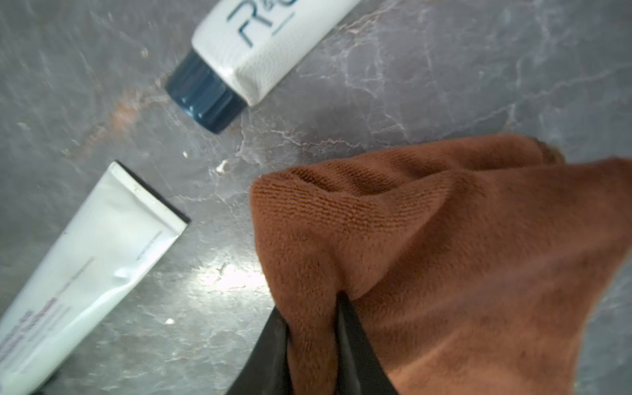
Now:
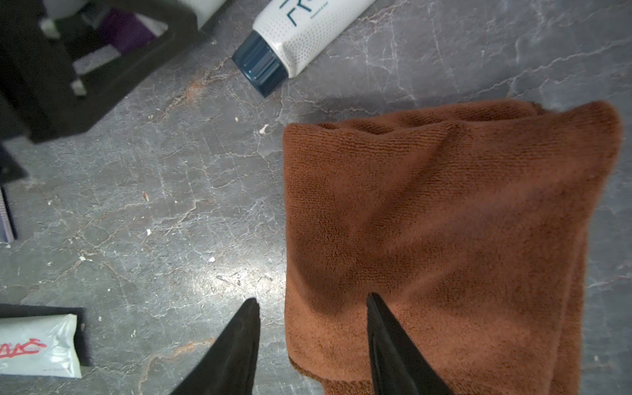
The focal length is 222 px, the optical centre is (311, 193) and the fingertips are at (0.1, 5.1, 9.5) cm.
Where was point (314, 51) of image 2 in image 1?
[279, 73]
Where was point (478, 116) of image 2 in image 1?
[480, 159]
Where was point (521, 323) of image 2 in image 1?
[525, 389]
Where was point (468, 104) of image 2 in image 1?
[467, 143]
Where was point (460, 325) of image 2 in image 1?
[461, 392]
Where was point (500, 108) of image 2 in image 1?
[504, 150]
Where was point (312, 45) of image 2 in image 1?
[276, 67]
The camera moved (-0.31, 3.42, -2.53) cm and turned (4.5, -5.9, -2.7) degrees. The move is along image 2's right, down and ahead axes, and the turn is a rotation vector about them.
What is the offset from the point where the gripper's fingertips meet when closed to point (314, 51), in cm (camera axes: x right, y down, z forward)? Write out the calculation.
Match in image 1: (279, 73)
Lens distortion: small, but non-square pixels can throw off triangulation
Depth by eye ≈ 12.6 cm
Right of the camera ≈ 0.2 cm
Down from the camera ≈ -7.5 cm
From the fingertips = (right, down, depth) - fingertips = (0.2, -7.5, 12.6) - (0.1, 5.1, 9.5) = (0.1, -12.6, 3.1) cm
Between the fingers? no
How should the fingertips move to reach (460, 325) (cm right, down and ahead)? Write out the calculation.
Match in image 1: (461, 392)
Lens distortion: small
Corrected for the turn = (461, 392) rotated by (-4.5, 5.9, 2.7) degrees = (500, 454)
Shift in y = 454 - 325 = 129 px
Pixels from centre = 454 - 193 = 261 px
Depth = (focal length × move down - pixels from centre × move ahead) / shift = (222 × 3.42 - 261 × (-2.53)) / 129 = (759.24 - (-660.33)) / 129 = 1419.57 / 129 = 11.0 cm
Right of the camera ≈ 7.4 cm
Down from the camera ≈ 6.1 cm
From the fingertips = (right, down, depth) - fingertips = (7.4, 6.1, 11.0) - (0.1, 5.1, 9.5) = (7.3, 1.0, 1.5) cm
Between the fingers? no
